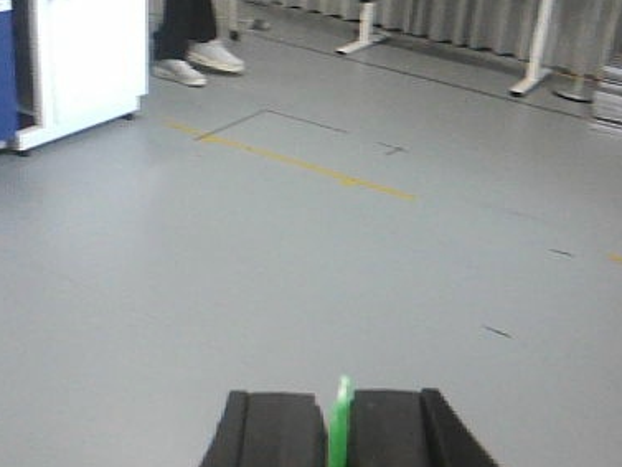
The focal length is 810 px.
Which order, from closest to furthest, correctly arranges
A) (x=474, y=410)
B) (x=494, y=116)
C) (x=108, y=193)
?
(x=474, y=410) → (x=108, y=193) → (x=494, y=116)

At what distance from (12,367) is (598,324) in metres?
1.483

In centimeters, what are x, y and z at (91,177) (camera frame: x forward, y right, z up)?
(271.1, -72.3, 18.5)

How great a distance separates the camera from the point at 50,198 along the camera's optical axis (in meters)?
2.528

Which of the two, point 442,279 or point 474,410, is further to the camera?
point 442,279

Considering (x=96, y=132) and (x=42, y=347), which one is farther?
(x=96, y=132)

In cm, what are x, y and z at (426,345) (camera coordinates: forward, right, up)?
(201.2, 28.6, -27.9)

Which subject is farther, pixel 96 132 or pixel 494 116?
pixel 494 116

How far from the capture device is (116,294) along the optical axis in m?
2.076

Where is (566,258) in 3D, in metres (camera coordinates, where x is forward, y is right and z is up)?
(2.543, 0.803, -0.078)

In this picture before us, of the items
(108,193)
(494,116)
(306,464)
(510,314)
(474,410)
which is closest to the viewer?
(306,464)

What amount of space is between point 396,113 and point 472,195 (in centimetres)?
90.2

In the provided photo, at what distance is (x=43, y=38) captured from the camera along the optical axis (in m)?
2.716

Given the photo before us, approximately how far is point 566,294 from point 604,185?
991 mm

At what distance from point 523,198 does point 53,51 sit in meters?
1.716

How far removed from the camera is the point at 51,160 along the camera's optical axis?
2.788 metres

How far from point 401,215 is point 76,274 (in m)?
1.081

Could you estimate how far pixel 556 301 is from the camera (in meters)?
2.288

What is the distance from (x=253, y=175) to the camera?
2871mm

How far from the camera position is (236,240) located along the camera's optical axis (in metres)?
2.411

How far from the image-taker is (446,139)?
345.3cm

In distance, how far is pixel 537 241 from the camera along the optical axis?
2.630 metres

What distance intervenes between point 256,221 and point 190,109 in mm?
1072
